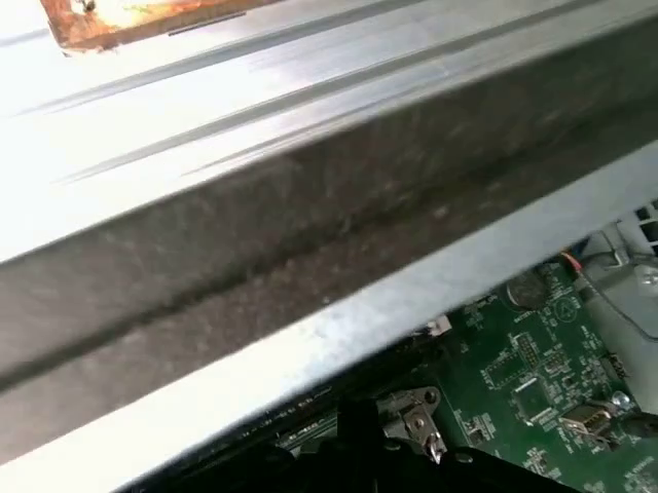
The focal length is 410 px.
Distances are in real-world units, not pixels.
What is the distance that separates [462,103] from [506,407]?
18.8 centimetres

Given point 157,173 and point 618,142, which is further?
point 157,173

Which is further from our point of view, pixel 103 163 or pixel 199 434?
pixel 103 163

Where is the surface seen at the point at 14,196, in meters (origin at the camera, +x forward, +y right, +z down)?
(0.201, -0.157, -0.027)

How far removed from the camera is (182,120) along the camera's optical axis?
21.0 cm

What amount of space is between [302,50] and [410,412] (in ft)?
0.649

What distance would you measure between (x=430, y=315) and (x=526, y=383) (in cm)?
18.9

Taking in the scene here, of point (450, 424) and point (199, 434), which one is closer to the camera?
point (199, 434)

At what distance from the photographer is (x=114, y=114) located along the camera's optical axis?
0.205 metres

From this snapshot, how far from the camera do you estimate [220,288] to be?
31 millimetres

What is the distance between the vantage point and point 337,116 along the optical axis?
0.227 m

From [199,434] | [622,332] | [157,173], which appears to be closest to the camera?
[199,434]

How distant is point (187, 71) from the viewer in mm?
215

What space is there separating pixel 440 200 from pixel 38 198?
8.71 inches

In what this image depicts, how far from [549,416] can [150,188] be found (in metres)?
0.223

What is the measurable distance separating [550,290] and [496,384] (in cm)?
5.7

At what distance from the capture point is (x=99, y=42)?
0.205 m

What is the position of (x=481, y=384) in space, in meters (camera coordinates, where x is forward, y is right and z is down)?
(0.189, 0.071, 0.062)

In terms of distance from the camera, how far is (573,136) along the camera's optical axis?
0.133ft

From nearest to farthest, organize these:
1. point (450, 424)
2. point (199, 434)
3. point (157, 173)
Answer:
point (199, 434) → point (450, 424) → point (157, 173)

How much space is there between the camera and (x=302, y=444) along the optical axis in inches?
6.64

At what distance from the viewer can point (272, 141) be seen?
21.8 cm

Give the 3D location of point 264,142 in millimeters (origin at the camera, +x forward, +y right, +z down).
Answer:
(216, -34, -58)
